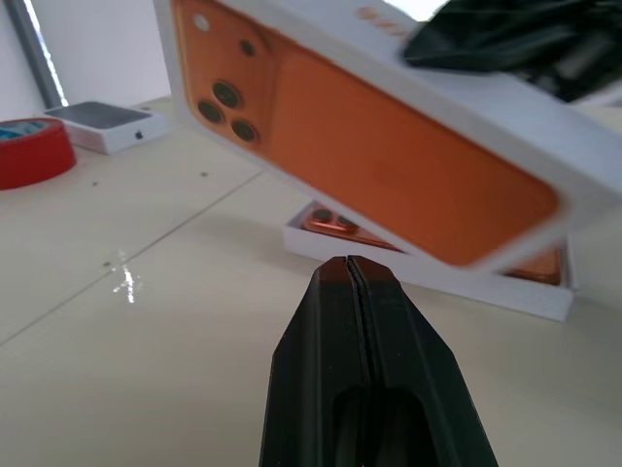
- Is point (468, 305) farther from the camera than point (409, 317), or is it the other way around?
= point (468, 305)
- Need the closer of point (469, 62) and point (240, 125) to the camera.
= point (469, 62)
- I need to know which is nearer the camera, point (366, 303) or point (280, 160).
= point (366, 303)
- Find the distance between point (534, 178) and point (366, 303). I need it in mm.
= 90
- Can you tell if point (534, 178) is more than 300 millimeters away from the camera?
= Nope
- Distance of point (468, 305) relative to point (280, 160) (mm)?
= 133
